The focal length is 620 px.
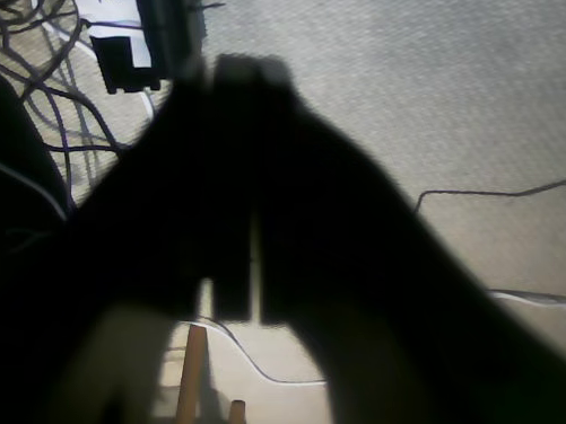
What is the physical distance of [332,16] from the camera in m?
0.624

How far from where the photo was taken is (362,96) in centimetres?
70.2

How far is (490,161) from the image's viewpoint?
782mm

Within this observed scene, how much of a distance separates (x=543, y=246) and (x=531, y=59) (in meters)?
0.328

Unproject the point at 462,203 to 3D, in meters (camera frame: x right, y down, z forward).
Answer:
(0.233, -0.014, 0.833)

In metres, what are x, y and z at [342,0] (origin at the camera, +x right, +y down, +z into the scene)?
(0.060, -0.215, 0.611)

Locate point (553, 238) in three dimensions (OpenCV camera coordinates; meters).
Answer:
(0.370, 0.033, 0.891)

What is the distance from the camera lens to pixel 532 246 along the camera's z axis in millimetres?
903

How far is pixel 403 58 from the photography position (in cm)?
66.5

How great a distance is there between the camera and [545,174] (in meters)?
0.801

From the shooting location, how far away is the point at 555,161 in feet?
2.575

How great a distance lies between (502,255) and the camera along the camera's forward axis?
916 mm

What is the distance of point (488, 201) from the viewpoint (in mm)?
830

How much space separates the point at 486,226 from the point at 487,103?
0.214 metres
